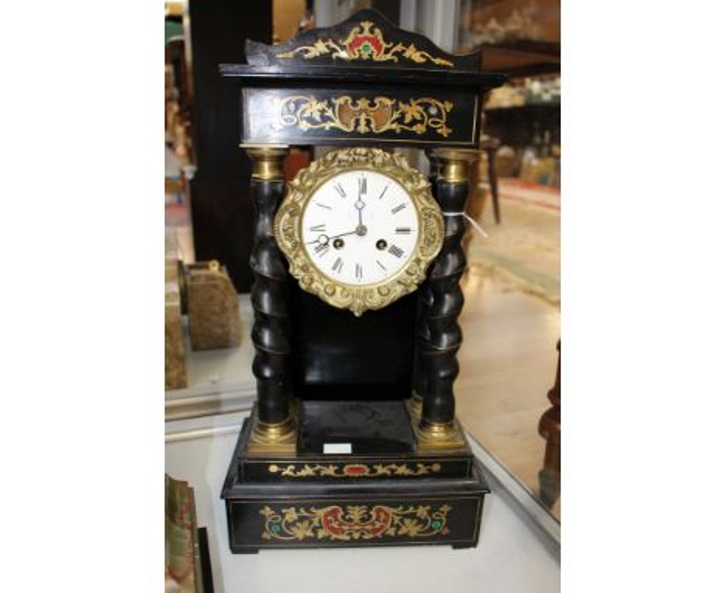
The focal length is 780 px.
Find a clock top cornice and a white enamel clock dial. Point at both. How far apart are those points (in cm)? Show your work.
Clock top cornice: at (361, 59), depth ≈ 60.3 cm
White enamel clock dial: at (361, 227), depth ≈ 63.9 cm
Difference in the image plane ≈ 12.6 cm
Depth difference = 63.9 − 60.3 = 3.6 cm
Total distance = √(difference in the image plane² + depth difference²) = √(12.6² + 3.6²) = 13.1 cm
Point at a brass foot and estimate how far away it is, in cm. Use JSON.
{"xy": [438, 435], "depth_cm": 68.8}
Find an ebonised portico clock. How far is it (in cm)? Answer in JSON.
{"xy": [356, 294], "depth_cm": 65.2}
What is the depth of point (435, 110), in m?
0.617
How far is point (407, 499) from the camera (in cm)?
67.0
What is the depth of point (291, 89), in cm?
60.4
